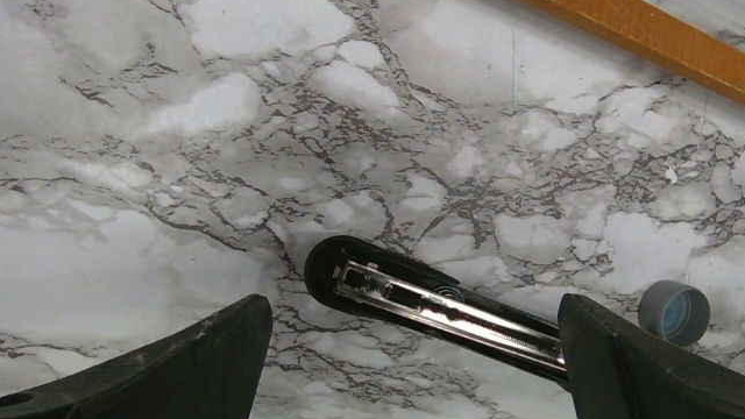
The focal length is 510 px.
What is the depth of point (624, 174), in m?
0.247
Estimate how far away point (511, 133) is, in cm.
22.5
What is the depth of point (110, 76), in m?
0.175
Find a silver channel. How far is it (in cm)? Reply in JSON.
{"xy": [479, 326], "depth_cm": 20.4}
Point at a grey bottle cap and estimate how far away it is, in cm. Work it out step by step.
Position in the image: (674, 306)
Endpoints: (642, 296), (707, 326)
Span in pixels = √((707 - 642)² + (326 - 296)²) = 72 px
Actual span ≈ 3.6 cm
Distance from the camera = focal length · actual span / span in pixels = 510 · 3.6 / 72 = 25.5 cm
